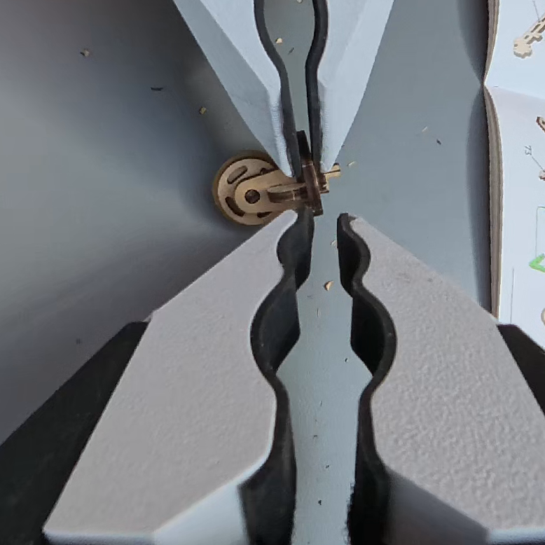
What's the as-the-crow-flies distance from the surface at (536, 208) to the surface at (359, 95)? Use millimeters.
around 87 millimetres
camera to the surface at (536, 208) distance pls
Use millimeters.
around 185 millimetres
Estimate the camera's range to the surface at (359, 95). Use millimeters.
around 137 millimetres
